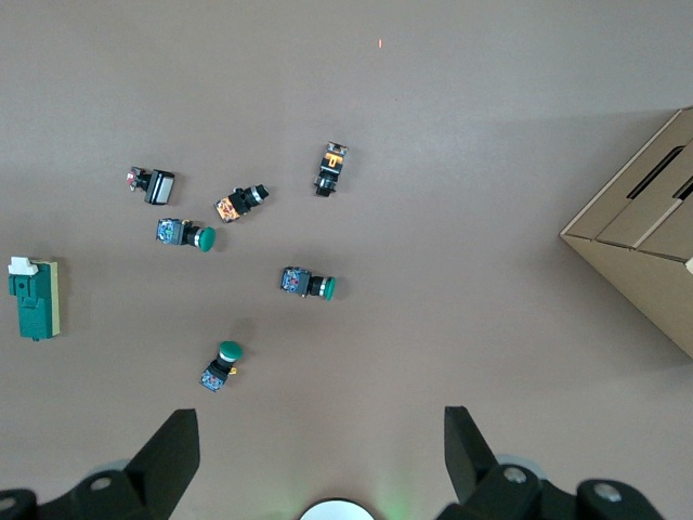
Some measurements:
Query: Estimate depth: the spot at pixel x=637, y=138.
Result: 60.7 cm.
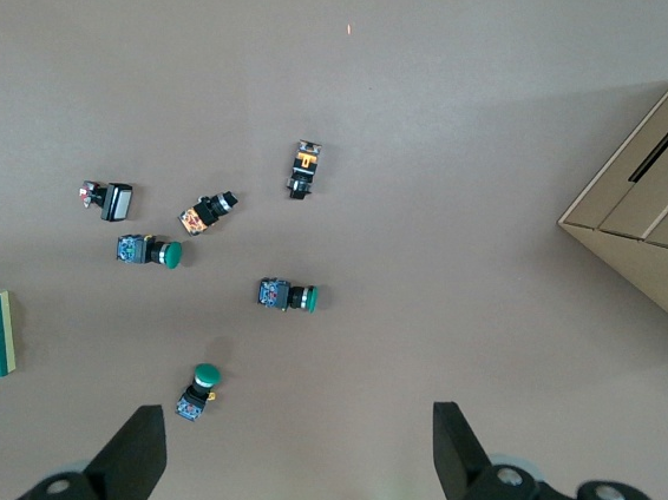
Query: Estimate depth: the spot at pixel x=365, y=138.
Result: 61.4 cm.
